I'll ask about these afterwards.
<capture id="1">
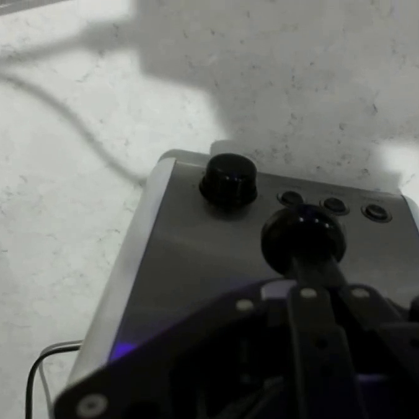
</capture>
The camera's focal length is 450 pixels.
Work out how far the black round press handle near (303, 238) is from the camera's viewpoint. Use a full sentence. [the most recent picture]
The black round press handle near (303, 238) is at a depth of 6.6 inches.
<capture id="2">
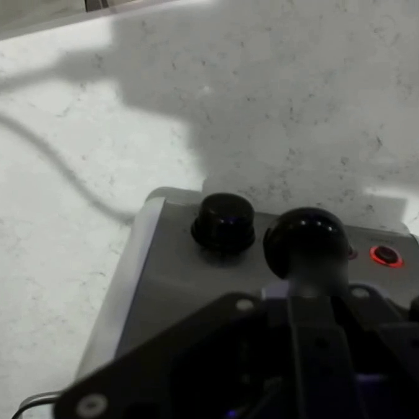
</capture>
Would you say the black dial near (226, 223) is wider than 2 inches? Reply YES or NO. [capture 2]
NO
